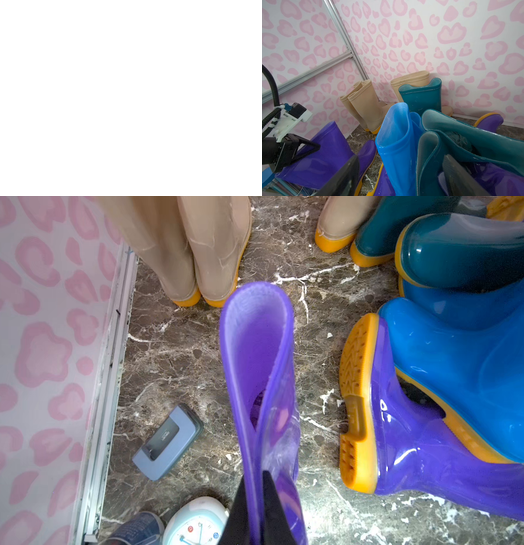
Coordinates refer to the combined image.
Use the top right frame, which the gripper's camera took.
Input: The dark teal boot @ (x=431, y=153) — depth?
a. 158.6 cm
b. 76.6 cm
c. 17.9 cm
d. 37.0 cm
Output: c
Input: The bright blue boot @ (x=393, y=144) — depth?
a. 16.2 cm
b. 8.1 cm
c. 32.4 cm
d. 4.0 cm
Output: a
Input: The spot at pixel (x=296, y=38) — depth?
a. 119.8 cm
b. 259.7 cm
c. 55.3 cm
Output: c
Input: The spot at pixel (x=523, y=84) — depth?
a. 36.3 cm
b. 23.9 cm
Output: a
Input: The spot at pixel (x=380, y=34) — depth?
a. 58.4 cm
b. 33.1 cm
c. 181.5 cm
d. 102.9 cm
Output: a
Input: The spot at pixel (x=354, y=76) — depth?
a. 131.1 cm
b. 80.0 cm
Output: b
